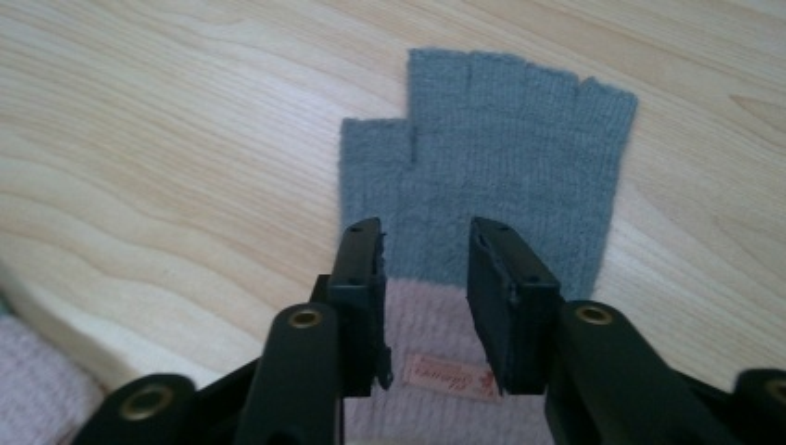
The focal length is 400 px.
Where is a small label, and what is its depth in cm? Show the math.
Pixel: (438, 375)
Endpoints: (450, 393), (456, 362)
Size in the image = √((456 - 450)² + (393 - 362)²) = 32 px
Physical size ≈ 1.1 cm
Depth = focal length × physical size / size in the image = 400 × 1.1 / 32 = 13.8 cm
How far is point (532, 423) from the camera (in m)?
0.139
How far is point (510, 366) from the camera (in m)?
0.076
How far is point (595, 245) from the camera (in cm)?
15.4
